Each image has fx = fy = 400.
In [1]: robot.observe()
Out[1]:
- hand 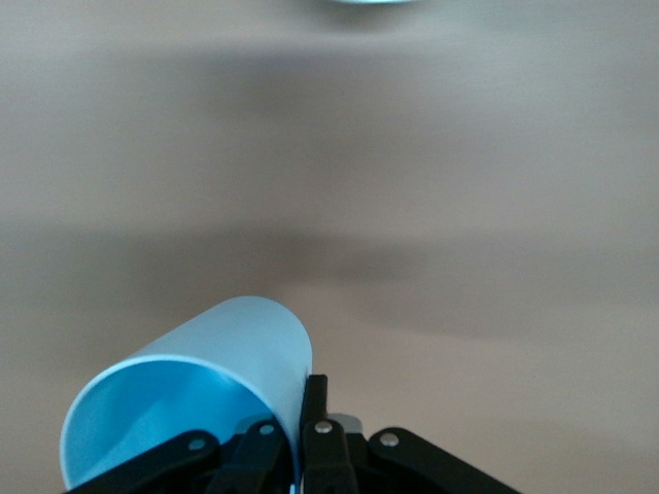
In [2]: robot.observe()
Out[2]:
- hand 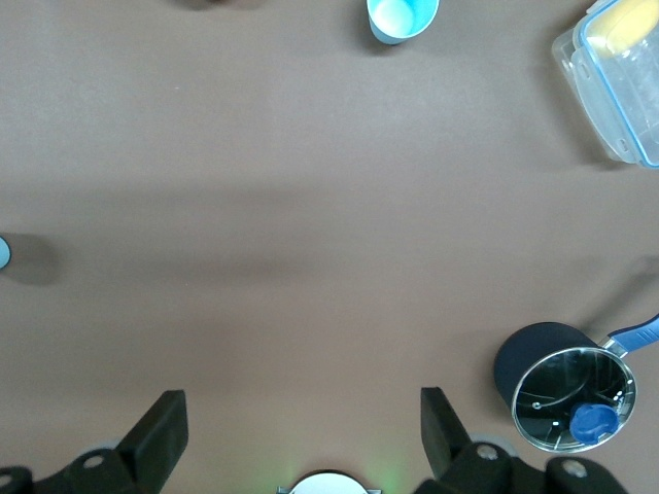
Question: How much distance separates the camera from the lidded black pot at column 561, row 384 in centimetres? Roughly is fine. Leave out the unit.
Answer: 59

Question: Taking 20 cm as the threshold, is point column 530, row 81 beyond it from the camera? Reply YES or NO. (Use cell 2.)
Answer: YES

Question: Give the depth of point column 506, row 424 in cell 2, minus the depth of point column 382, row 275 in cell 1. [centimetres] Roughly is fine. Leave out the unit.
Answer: 39

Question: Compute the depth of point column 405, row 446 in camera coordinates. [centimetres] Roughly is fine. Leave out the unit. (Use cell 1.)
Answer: 11

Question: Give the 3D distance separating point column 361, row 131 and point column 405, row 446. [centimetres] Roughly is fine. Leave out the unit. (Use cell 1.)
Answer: 17

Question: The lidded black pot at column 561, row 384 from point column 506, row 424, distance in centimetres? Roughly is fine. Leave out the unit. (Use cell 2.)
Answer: 12

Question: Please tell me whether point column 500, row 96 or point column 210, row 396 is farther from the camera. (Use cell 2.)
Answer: point column 210, row 396

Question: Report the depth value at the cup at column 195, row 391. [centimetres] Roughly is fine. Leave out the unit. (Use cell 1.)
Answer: 19

